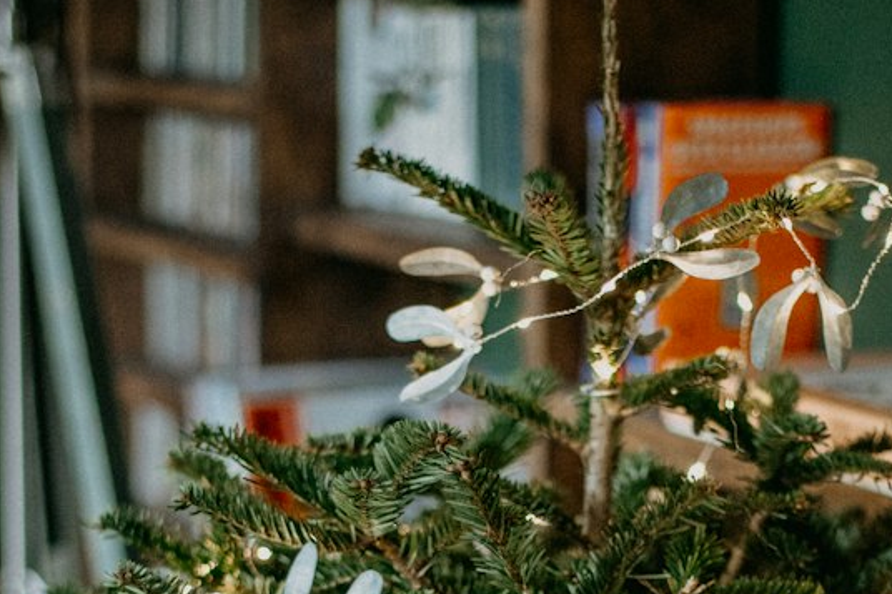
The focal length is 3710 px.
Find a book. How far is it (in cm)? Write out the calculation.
Location: (746, 175)
Endpoints: (714, 102), (724, 346)
Apparent size = √((724 − 714)² + (346 − 102)²) = 244 px
Physical size ≈ 18.6 cm
Distance from the camera = focal length × physical size ÷ apparent size = 3710 × 18.6 ÷ 244 = 282.8 cm
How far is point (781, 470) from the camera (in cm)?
216.7
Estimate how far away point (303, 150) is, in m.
3.943
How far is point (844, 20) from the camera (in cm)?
288.5
